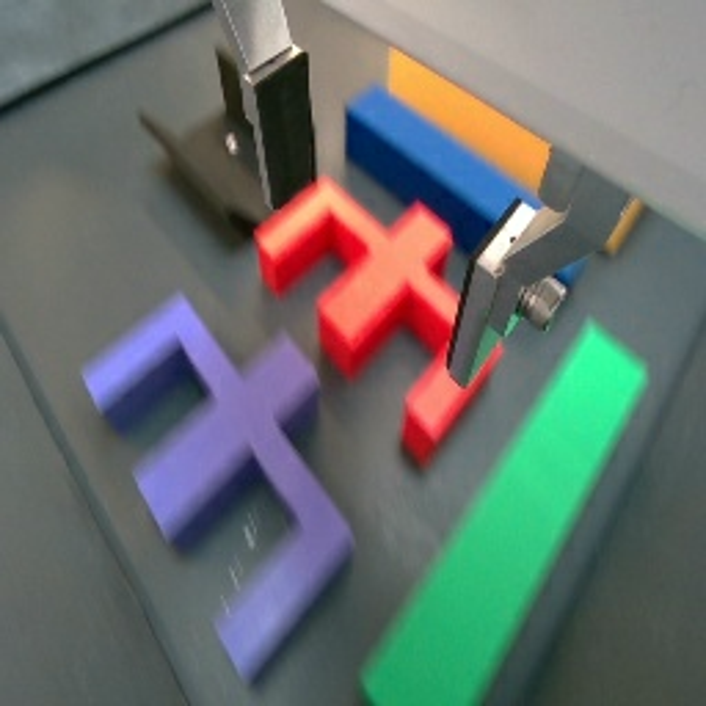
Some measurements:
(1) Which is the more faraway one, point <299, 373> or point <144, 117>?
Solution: point <144, 117>
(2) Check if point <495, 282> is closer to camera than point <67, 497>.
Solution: Yes.
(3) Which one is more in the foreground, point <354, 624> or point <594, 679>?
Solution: point <594, 679>
